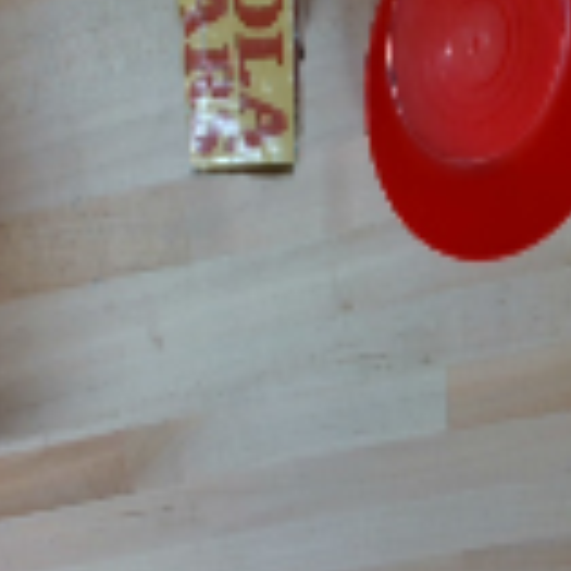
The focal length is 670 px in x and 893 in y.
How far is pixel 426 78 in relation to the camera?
33.0 cm

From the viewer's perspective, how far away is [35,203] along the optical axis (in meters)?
0.361

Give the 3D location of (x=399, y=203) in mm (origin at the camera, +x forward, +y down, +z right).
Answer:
(308, -28, 53)

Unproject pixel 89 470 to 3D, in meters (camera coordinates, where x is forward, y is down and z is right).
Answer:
(0.419, 0.085, -0.120)

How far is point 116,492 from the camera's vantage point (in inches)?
16.71

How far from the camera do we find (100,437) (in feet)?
1.346

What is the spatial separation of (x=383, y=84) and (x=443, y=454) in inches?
7.04

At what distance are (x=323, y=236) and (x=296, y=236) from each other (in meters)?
0.015

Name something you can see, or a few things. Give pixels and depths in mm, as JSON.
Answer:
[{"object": "yellow packet", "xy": [241, 62], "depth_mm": 279}, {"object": "red bowl", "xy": [497, 95], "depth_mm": 331}]

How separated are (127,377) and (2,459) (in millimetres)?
92

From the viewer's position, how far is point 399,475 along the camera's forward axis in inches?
16.32

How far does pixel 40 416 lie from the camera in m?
0.406

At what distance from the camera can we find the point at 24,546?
442 mm

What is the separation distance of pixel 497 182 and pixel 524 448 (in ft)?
0.461

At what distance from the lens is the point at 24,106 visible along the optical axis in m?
0.344
